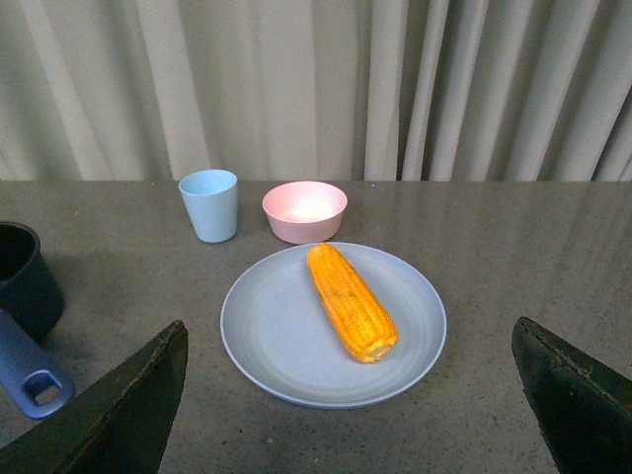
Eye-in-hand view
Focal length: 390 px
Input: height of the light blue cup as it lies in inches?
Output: I'd say 3.2 inches.
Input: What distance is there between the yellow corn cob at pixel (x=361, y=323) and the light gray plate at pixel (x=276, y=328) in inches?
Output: Estimated: 3.9 inches.
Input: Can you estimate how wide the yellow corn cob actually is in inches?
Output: roughly 1.9 inches
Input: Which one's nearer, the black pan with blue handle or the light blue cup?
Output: The nearer one is the black pan with blue handle.
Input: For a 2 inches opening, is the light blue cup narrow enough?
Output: no
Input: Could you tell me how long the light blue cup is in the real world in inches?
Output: close to 4.1 inches
